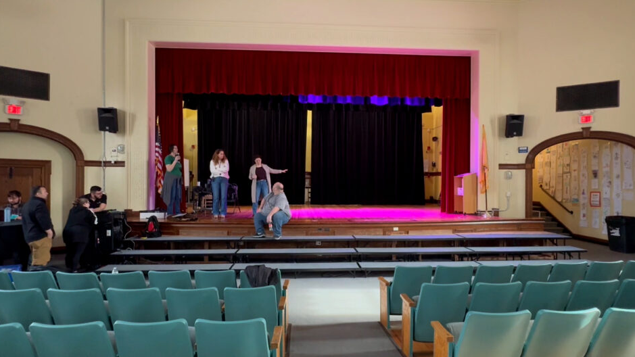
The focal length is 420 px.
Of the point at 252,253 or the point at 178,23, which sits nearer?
the point at 252,253

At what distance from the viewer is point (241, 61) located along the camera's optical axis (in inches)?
410

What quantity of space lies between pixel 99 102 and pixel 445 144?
8.74m

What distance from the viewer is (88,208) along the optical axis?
7712 millimetres

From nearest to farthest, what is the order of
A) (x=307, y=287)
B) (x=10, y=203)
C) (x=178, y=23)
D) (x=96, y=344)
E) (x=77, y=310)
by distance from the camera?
(x=96, y=344), (x=77, y=310), (x=307, y=287), (x=10, y=203), (x=178, y=23)

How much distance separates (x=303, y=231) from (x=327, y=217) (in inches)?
52.5

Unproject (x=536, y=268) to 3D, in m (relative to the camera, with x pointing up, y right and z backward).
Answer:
(-1.02, 2.47, -4.68)

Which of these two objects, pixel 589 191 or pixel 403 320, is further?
pixel 589 191

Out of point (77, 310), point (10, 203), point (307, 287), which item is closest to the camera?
point (77, 310)

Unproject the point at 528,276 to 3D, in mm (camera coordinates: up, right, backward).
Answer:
(-1118, 2396, -4706)

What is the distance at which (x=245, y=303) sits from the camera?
3.65m

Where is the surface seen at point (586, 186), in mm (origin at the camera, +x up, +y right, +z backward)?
(-241, 7562, -11668)

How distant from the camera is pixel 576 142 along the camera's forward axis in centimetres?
1200

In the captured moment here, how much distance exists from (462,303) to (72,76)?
9.56 m

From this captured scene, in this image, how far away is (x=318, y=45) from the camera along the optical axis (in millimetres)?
10122

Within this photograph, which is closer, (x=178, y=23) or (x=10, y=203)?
(x=10, y=203)

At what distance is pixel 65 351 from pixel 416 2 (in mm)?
10267

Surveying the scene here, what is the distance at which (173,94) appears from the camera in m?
10.8

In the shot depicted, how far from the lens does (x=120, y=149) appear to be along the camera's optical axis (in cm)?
984

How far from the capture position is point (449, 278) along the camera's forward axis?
4670mm

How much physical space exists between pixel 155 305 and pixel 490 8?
34.3ft

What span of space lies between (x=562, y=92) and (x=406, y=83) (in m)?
3.72

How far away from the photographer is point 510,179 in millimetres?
10480
